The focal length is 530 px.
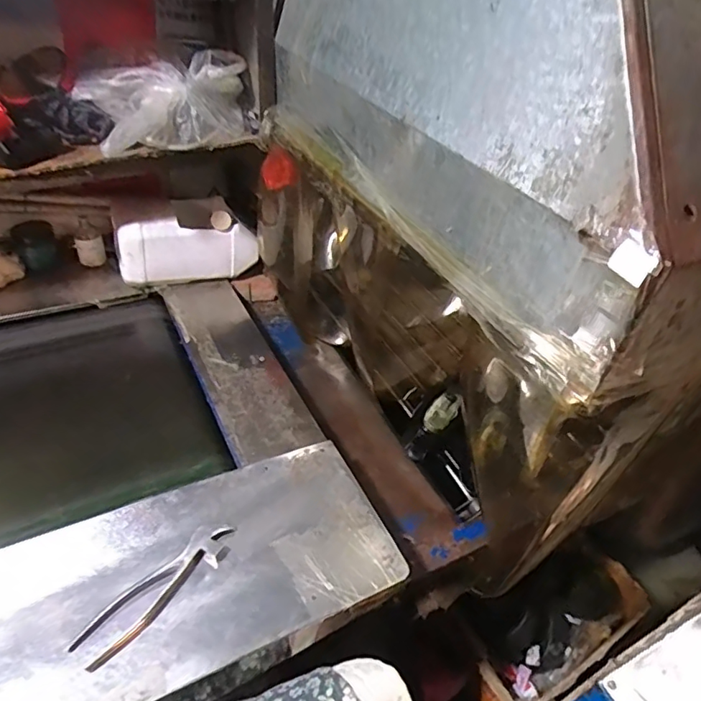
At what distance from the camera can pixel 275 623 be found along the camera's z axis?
56.1 cm

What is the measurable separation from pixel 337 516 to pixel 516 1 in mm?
586

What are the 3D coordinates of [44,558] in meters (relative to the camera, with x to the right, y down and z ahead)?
(-0.336, 0.229, 0.579)

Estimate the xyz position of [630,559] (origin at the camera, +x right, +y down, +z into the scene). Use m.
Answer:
(0.622, 0.466, 1.171)

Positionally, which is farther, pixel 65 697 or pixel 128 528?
pixel 128 528

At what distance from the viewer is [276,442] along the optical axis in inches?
29.68

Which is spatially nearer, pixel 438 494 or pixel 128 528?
pixel 128 528

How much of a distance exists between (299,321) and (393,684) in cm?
72.7

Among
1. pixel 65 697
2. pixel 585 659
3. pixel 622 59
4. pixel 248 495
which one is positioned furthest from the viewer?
pixel 585 659

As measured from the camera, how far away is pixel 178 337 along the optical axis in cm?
94.8

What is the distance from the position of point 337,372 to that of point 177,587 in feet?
1.620

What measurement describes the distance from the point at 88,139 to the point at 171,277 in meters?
0.272

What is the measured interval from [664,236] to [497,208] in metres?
0.158

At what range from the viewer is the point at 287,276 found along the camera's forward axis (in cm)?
108.3

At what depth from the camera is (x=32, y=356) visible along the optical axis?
88.5 cm

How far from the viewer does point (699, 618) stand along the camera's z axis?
2.137ft

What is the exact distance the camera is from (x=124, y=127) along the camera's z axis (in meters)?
0.819

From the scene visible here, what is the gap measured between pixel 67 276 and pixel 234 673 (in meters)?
0.821

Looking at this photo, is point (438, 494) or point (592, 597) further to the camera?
point (592, 597)

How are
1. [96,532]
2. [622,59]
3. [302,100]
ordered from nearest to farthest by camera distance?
[622,59]
[96,532]
[302,100]

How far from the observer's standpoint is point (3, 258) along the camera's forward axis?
0.976 meters

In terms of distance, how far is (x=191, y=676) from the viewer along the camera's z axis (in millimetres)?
521

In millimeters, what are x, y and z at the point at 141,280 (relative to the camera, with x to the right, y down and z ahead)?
(-398, -134, 1003)
